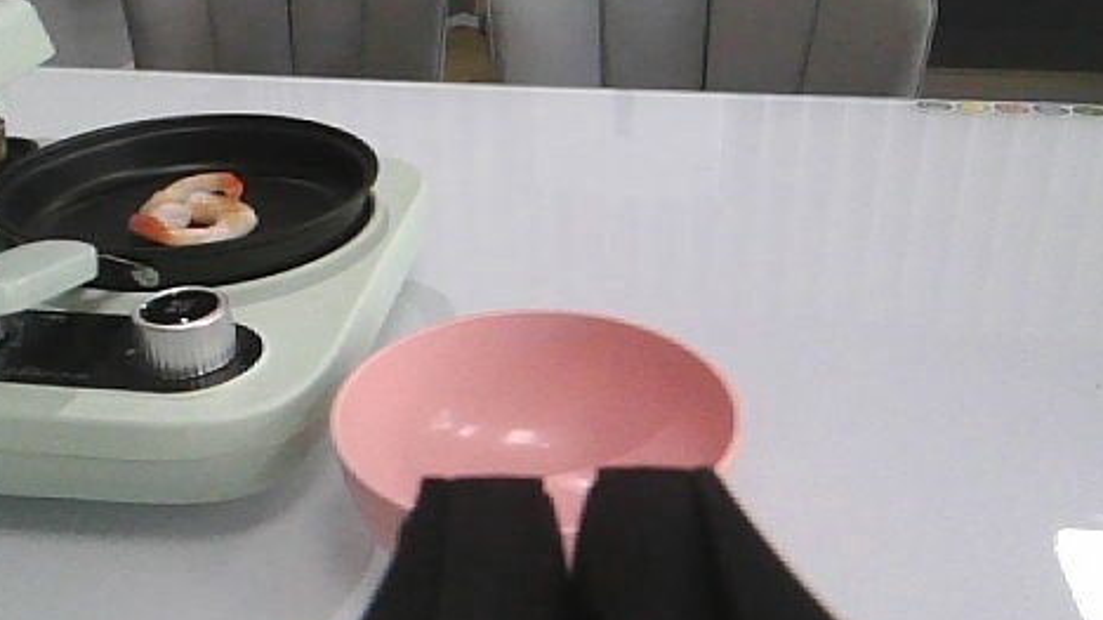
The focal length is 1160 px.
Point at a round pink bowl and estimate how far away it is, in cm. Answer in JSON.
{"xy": [552, 394], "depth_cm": 40.0}
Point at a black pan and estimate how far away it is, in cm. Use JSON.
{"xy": [309, 175], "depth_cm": 56.3}
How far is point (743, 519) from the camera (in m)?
0.10
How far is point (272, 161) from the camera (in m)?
0.57
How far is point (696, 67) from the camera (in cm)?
135.6
